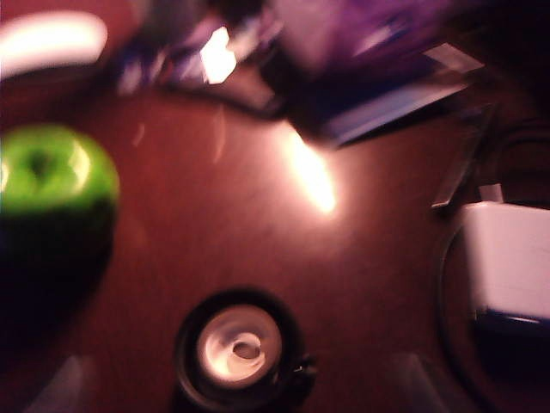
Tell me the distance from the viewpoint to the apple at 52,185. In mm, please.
Close to 209 millimeters.

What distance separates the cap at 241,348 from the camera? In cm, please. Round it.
The camera is 19 centimeters from the cap at 241,348.

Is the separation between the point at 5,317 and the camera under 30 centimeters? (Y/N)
Y

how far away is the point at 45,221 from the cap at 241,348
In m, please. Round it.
The distance is about 0.12 meters.

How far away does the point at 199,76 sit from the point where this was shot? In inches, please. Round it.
Its depth is about 15 inches.

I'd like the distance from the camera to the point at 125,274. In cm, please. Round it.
It's roughly 25 centimeters from the lens.

